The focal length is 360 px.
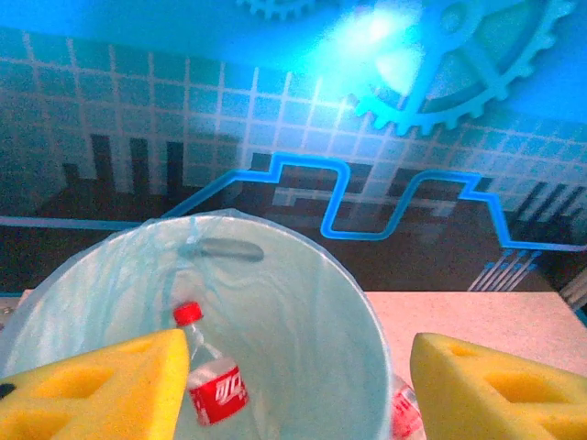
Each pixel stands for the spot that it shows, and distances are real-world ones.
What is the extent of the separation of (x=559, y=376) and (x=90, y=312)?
12.90 inches

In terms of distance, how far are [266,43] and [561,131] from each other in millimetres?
454

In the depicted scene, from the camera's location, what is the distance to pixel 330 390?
1.147ft

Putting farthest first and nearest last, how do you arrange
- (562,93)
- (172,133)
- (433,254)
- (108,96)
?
(433,254) → (562,93) → (172,133) → (108,96)

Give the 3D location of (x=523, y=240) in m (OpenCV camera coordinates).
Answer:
(0.450, 0.041, 0.693)

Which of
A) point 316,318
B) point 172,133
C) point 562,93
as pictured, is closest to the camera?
point 316,318

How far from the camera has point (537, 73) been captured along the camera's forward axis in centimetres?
45.5

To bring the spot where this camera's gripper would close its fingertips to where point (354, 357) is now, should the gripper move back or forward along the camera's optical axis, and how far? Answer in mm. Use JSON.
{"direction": "forward", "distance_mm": 220}

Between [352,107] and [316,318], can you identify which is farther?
[352,107]

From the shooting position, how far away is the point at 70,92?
1.253 feet

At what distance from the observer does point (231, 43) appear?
37.7 cm

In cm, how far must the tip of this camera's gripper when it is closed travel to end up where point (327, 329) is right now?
27.1

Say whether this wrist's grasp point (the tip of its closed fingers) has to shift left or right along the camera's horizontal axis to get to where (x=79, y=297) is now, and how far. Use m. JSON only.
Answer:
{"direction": "left", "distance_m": 0.172}

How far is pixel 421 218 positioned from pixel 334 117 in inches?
10.18

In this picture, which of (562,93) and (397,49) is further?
(562,93)

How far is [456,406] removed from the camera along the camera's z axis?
68mm

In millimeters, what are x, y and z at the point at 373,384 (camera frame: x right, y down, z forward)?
(62, 127, 272)

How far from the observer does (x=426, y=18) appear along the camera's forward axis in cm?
39.1

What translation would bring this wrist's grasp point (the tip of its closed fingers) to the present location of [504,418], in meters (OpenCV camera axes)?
(0.031, -0.004, -0.039)

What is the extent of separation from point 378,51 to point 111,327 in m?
0.406

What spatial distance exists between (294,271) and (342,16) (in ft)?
0.900

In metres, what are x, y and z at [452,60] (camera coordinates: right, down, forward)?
(0.192, -0.192, 0.427)

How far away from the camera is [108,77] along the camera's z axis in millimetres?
379

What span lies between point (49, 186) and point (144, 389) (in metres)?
0.483

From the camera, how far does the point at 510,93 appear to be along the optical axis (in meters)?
0.470

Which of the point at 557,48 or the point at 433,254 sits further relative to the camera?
the point at 433,254

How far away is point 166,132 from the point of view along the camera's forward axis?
1.415 feet
